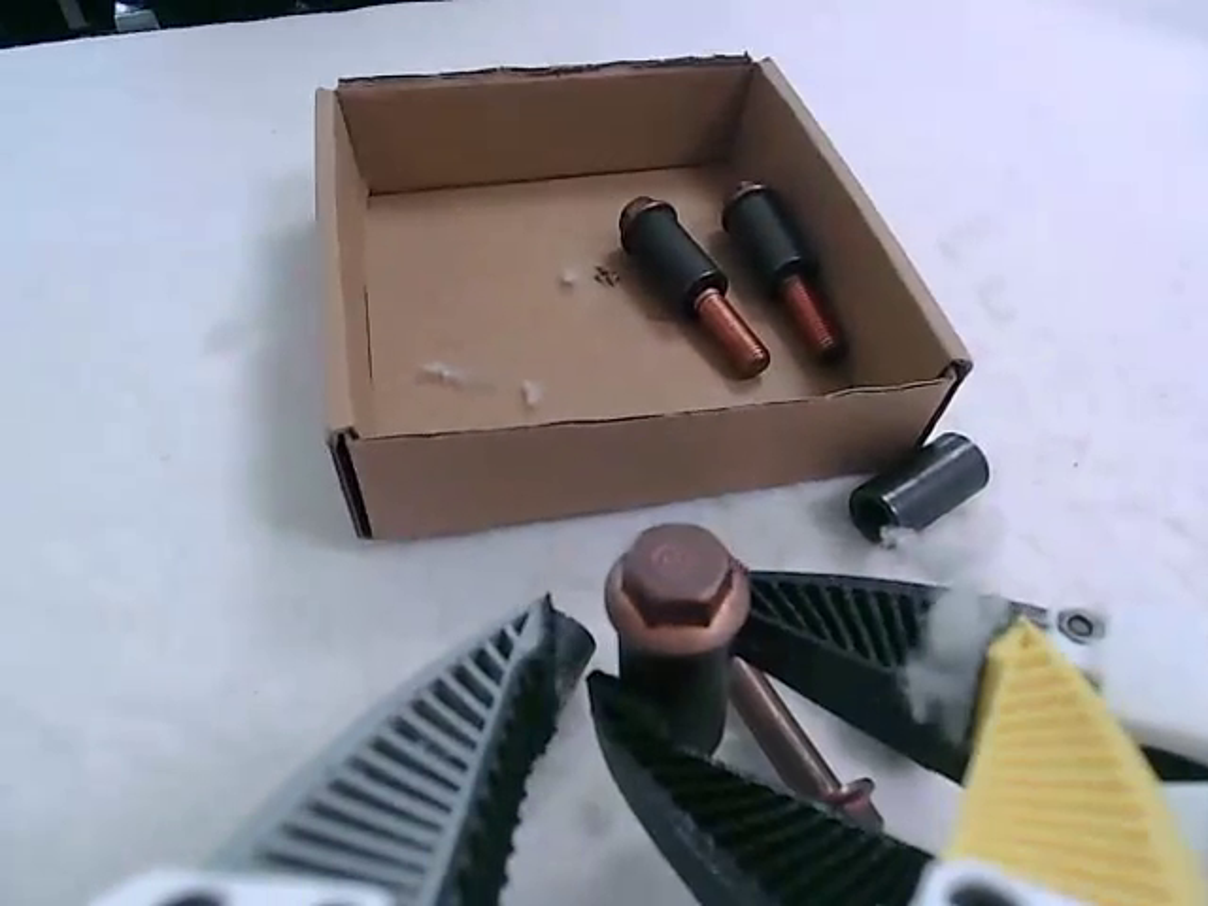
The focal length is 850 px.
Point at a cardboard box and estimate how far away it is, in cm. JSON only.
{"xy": [623, 474], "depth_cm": 21.6}
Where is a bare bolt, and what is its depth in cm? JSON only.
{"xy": [793, 738], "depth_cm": 18.1}
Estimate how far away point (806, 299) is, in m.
0.262
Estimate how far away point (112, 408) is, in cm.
24.5
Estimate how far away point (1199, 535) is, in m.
0.227
